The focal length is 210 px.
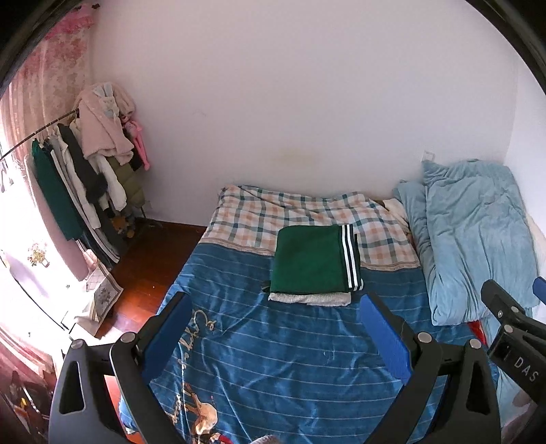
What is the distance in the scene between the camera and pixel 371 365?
51.9cm

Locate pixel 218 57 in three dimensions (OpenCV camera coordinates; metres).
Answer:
(-0.297, -0.926, 0.795)

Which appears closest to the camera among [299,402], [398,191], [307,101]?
[299,402]

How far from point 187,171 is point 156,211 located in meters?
0.618

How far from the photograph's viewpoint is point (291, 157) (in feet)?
3.884

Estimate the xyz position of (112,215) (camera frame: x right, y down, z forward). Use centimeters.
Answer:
(-111.9, -11.1, 112.5)

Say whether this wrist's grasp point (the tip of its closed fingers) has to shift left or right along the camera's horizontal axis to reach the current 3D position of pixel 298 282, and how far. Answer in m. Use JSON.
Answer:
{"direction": "right", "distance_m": 0.078}

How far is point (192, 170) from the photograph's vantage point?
1.337 meters

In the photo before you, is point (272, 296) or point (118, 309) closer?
point (272, 296)

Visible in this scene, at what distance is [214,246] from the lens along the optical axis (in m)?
0.932

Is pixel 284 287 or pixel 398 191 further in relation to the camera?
pixel 398 191

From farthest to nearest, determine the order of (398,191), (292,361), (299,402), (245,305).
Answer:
(398,191) > (245,305) > (292,361) > (299,402)

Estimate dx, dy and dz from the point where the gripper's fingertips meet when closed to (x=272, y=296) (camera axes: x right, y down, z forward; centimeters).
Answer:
(-0.8, 20.0, 60.9)

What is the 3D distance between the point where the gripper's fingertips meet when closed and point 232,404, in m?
0.596

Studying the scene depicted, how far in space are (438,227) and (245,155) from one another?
1.195m

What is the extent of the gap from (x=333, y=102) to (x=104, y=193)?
1371mm

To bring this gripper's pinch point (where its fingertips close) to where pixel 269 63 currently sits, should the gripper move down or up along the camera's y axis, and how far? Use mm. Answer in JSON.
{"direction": "up", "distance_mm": 887}

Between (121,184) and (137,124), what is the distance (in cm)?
43.6

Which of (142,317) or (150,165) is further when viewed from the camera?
(150,165)

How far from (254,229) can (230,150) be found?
534mm

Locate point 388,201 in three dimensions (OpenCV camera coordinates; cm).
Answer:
(68.4, -18.2, 110.9)

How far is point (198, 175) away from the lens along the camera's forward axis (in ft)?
4.450

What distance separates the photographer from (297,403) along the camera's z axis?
1.539ft

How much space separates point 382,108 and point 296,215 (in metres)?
0.799

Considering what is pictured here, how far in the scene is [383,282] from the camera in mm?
786

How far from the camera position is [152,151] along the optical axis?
124.8 cm

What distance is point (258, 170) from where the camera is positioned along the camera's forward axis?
1.275 meters
